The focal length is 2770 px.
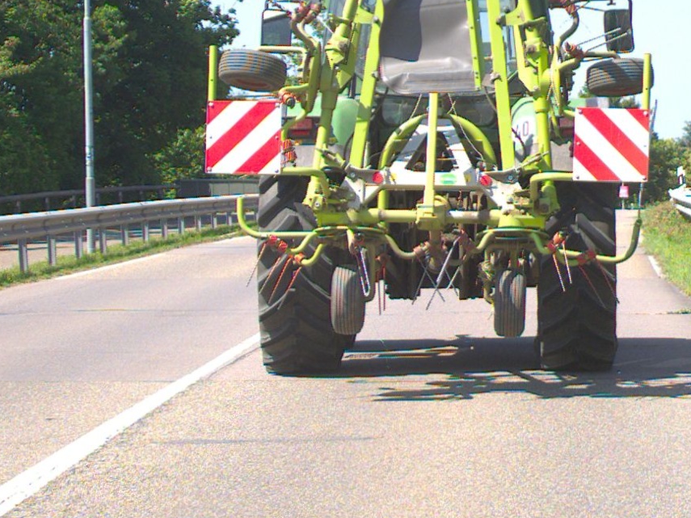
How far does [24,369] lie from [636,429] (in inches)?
230

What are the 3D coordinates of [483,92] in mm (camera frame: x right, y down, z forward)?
(756, -906, 15105)

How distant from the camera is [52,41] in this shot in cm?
6160

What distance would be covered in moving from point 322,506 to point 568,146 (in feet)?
15.5

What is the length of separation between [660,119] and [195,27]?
5398 cm

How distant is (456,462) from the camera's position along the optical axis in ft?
43.0

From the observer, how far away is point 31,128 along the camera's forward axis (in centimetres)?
5893

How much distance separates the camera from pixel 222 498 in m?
11.9

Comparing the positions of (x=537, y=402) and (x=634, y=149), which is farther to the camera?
(x=537, y=402)

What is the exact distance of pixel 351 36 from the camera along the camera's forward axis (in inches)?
626

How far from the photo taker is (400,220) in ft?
52.2

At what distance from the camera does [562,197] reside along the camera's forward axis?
18.5 m

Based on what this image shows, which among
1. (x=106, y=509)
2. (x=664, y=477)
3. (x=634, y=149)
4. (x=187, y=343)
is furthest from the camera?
(x=187, y=343)

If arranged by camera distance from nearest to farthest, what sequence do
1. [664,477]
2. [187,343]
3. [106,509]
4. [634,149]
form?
1. [106,509]
2. [664,477]
3. [634,149]
4. [187,343]

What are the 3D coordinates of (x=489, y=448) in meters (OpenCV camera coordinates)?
(0.71, 0.93, 13.71)

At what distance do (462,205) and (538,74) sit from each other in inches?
37.0

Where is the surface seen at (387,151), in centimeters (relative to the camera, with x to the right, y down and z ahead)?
(25, -63, 1637)

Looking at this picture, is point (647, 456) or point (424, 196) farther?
point (424, 196)

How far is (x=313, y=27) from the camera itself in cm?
1579

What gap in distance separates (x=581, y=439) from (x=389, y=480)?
1984mm

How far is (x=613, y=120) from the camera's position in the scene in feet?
49.5

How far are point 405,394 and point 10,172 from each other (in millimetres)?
39195

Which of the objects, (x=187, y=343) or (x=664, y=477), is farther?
(x=187, y=343)
